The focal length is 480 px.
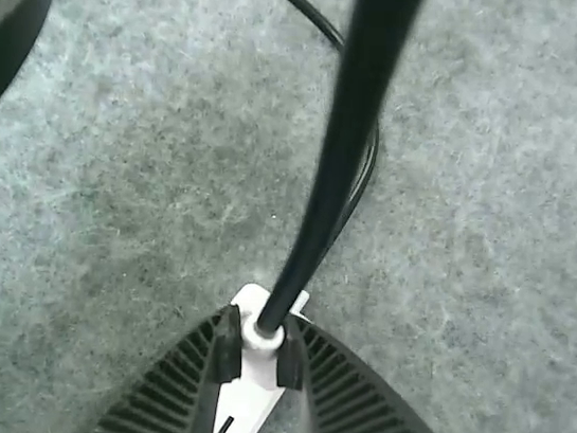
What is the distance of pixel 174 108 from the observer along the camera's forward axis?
182 mm

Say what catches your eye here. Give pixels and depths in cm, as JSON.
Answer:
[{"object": "white plug", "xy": [244, 404], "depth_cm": 15.8}]

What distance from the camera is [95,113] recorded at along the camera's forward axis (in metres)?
0.18

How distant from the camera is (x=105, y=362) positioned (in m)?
0.17

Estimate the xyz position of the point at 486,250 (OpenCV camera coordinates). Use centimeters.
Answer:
(7.4, 1.3, 18.1)

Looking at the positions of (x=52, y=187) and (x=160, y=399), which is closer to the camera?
(x=160, y=399)

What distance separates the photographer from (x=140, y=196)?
17.8 centimetres

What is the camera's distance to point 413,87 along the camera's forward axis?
18.9 centimetres

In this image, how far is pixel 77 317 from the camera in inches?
6.76

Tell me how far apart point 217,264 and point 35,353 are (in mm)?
72

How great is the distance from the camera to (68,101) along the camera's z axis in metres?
0.18

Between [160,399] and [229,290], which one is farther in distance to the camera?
[229,290]

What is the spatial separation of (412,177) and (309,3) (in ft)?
0.26

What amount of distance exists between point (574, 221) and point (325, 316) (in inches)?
3.95

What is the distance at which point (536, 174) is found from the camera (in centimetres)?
18.5

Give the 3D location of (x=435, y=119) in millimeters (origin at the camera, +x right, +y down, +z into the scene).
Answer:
(56, -37, 185)

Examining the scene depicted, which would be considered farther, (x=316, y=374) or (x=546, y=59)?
(x=546, y=59)
